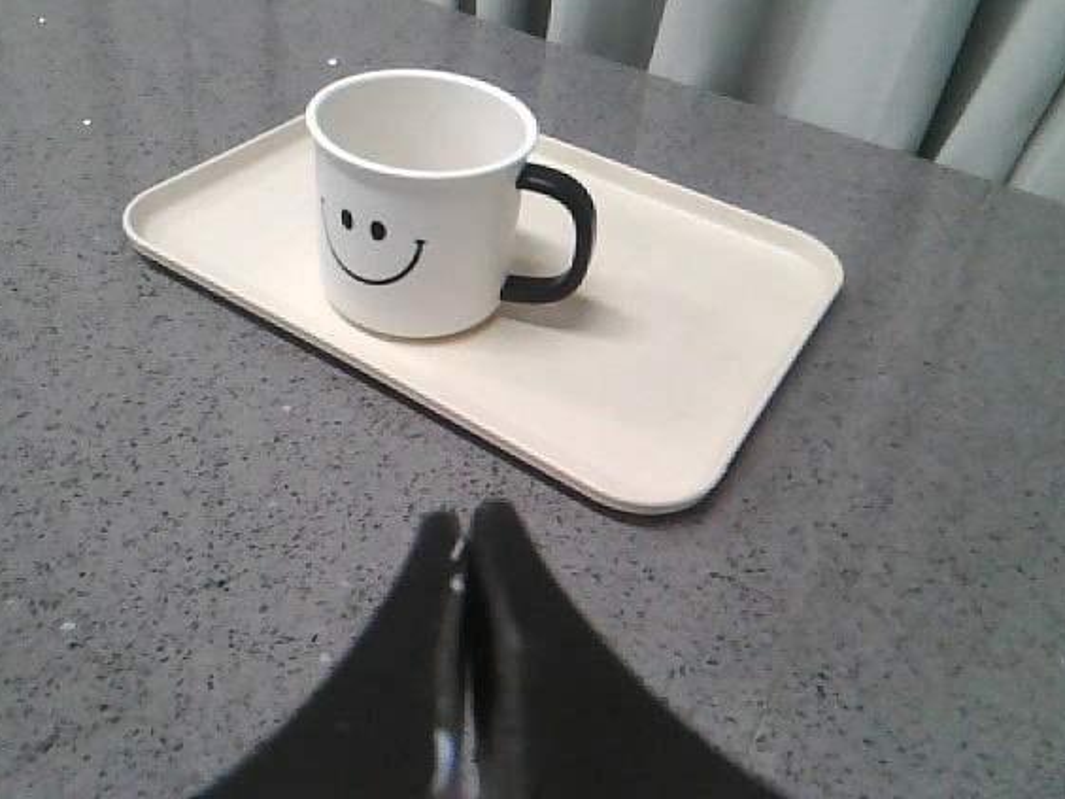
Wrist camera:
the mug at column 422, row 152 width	10.7 cm
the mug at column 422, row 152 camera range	43.0 cm
